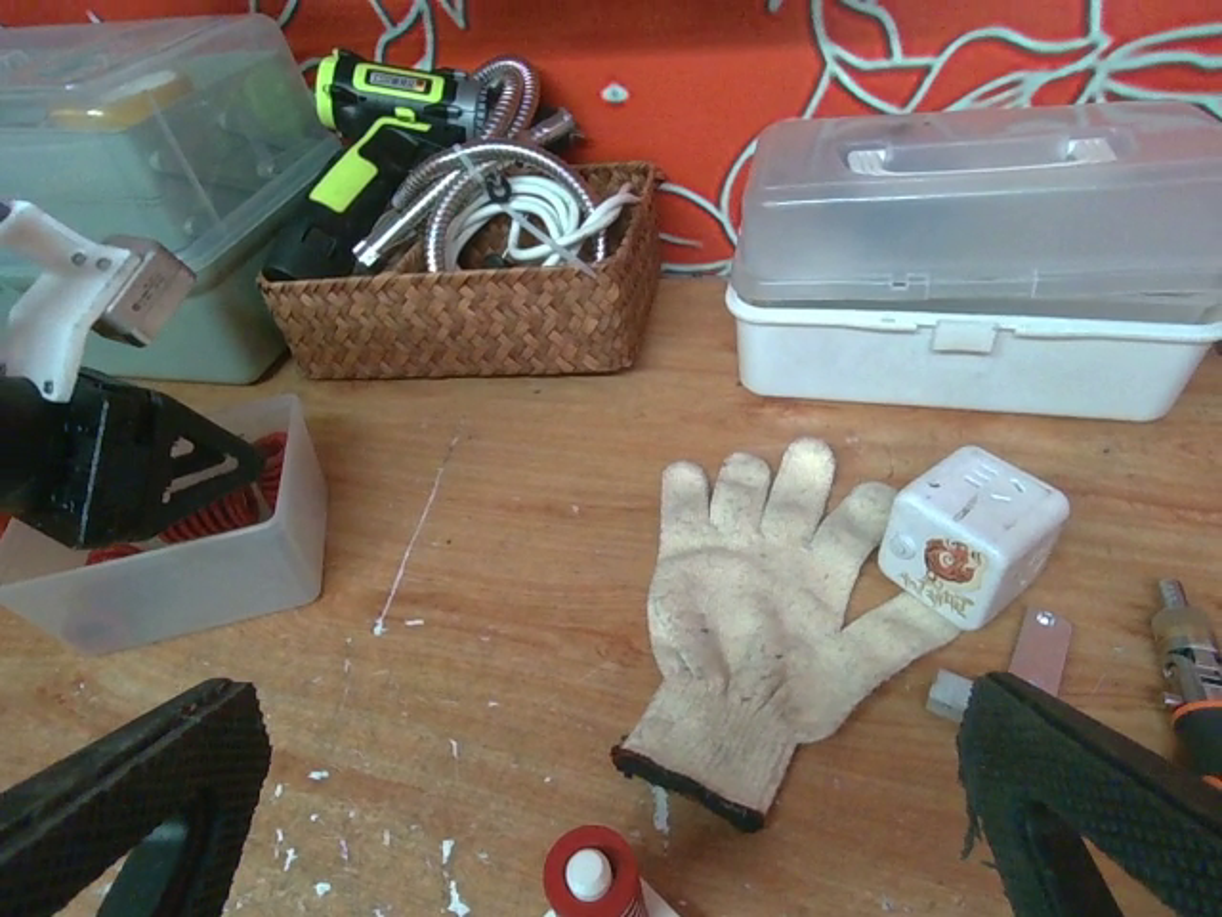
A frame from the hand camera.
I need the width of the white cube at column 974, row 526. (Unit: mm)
around 75 mm
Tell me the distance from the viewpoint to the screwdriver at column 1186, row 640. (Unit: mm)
around 313 mm
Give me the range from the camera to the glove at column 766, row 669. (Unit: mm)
around 334 mm
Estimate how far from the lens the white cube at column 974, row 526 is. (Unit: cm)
around 31.8 cm
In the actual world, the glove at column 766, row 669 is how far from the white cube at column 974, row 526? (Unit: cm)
around 11.0 cm
